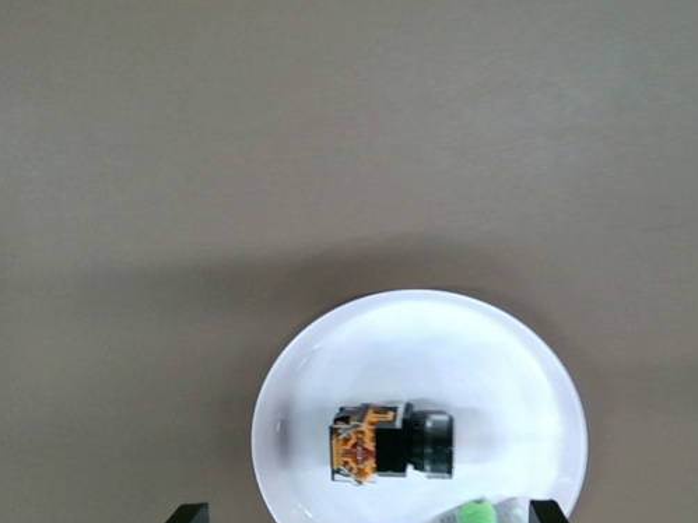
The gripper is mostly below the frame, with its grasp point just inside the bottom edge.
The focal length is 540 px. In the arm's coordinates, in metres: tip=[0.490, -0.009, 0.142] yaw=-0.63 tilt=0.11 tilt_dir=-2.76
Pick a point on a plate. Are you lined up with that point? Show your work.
Plate: at (439, 350)
Going straight down, the gripper lands at: (397, 366)
Error right in the image: about 0.024 m
Error up in the image: about 0.008 m
Image right, in the arm's axes = (cos(yaw), sin(yaw)) = (cos(-0.63), sin(-0.63)) = (0.808, -0.589)
Image up, in the arm's axes = (-sin(yaw), cos(yaw)) = (0.589, 0.808)
Move = error right * image right + error up * image up = 0.024 * (0.808, -0.589) + 0.008 * (0.589, 0.808) = (0.024, -0.008) m
Goal = tip + move = (0.490, -0.009) + (0.024, -0.008) = (0.514, -0.017) m
Distance to move = sqrt(0.024^2 + (-0.008)^2) = 0.025 m
Lined up (within 0.02 m)? 0.025 >= 0.02, so no
